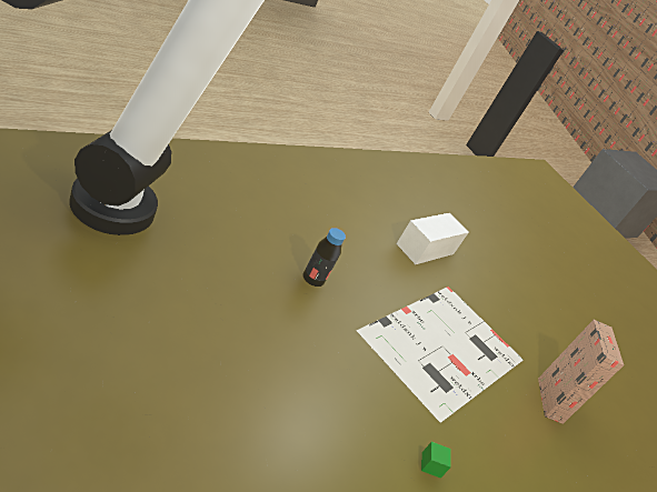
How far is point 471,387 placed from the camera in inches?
44.17

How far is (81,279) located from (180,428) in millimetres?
281

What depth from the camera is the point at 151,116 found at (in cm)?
93.9

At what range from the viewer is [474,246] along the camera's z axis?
148.9cm

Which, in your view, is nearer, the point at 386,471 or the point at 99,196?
the point at 386,471

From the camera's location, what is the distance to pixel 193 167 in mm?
1284

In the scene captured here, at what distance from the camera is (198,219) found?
1.171m

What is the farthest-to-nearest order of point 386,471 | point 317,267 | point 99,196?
point 317,267
point 99,196
point 386,471

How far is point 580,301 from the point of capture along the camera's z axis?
4.905ft

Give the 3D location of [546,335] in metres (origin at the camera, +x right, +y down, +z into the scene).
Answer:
(0.460, 0.190, 1.332)

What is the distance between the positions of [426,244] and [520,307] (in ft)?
0.871

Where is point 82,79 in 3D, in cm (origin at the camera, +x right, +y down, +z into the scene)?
(-94.4, -64.3, 253.7)

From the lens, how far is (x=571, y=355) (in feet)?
3.712

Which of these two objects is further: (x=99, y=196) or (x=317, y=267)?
(x=317, y=267)

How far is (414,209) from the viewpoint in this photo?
1505 millimetres

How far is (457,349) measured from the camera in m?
1.184

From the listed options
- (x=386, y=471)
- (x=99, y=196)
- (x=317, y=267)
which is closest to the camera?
(x=386, y=471)

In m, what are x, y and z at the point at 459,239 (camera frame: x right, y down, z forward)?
(0.286, -0.014, 1.383)

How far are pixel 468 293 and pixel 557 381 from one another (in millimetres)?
269

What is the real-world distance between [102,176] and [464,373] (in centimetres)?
69.0

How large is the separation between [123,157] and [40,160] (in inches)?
9.39

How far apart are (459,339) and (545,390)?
182mm
